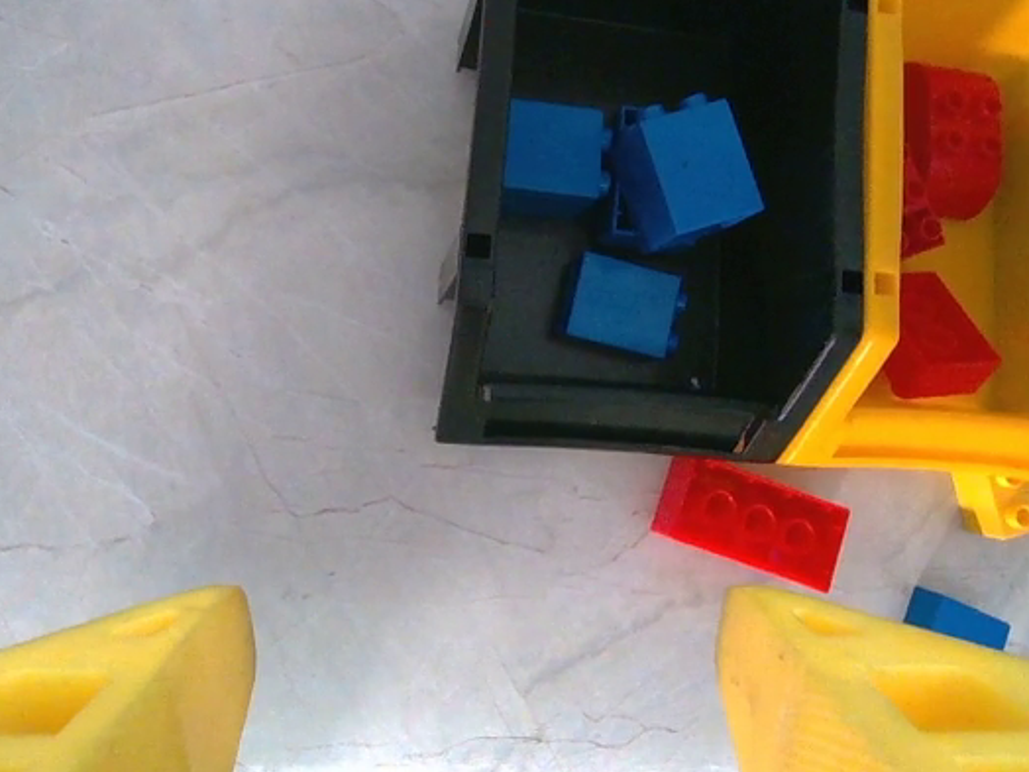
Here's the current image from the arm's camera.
**From end to end, how long is the thing @ [751, 519]?**
Approx. 0.067 meters.

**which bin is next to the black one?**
a yellow bin is right next to the black one.

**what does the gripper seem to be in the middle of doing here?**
it looks like toy bricks are being sorted by colour into bins.

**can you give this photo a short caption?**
toy bricks and two bins on a marbled surface

**need width of the thing @ [751, 519]**
Approx. 0.032 meters.

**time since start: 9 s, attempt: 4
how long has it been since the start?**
9 seconds

